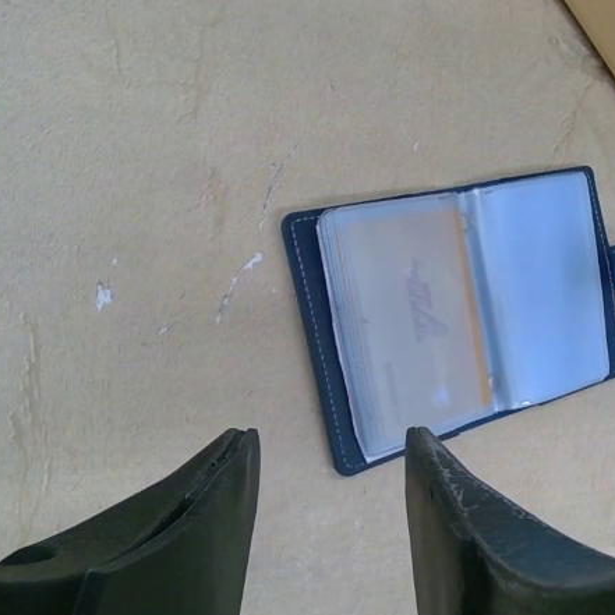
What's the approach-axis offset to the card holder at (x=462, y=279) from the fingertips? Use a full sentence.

Only counting the approach direction, the card holder is forward of the fingertip plane by 10.6 cm.

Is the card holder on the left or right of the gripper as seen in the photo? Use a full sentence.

In the photo, the card holder is found to the right of the gripper.

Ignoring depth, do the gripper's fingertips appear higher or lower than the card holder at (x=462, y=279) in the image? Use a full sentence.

In the image, the gripper's fingertips appear lower than the card holder at (x=462, y=279).

